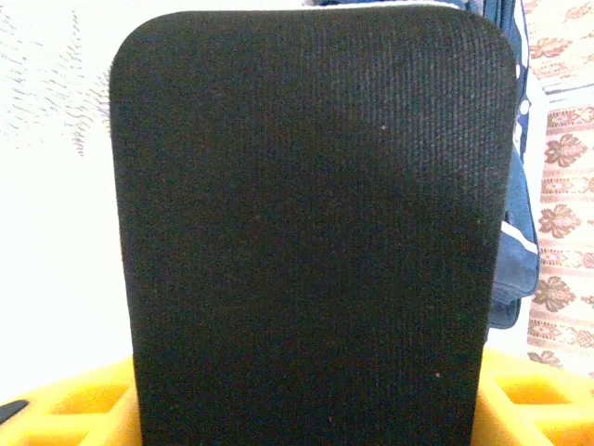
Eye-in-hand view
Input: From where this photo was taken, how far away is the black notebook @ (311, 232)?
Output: 0.055 meters
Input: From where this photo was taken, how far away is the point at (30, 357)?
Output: 0.179 meters
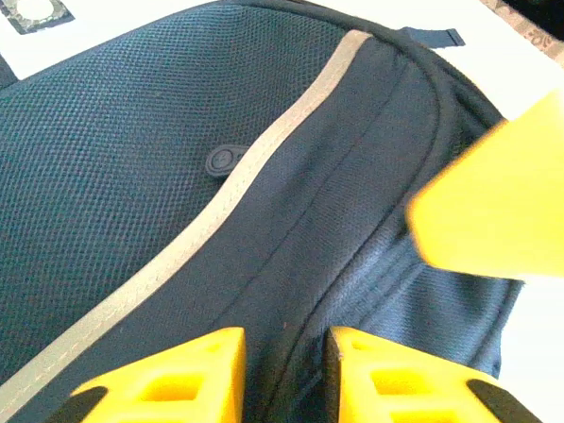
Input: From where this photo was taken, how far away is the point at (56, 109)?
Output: 0.137 meters
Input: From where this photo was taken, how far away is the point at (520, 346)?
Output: 0.279 meters
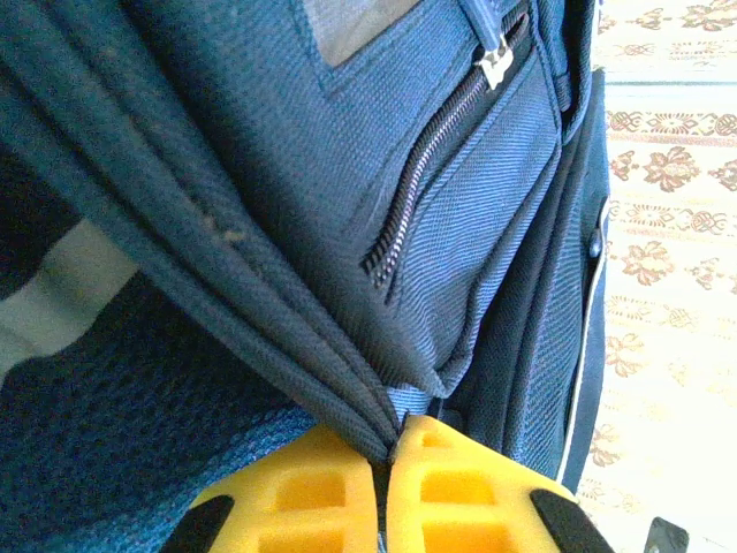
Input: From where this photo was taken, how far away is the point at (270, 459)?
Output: 0.073 meters
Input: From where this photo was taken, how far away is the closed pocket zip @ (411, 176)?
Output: 0.110 meters
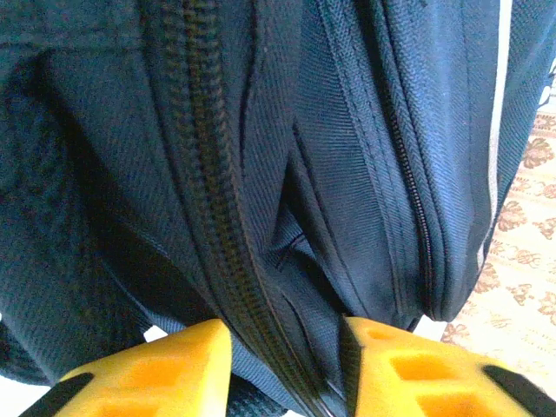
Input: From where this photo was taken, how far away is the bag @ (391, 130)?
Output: 0.092 meters
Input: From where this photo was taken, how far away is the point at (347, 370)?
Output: 0.087 meters
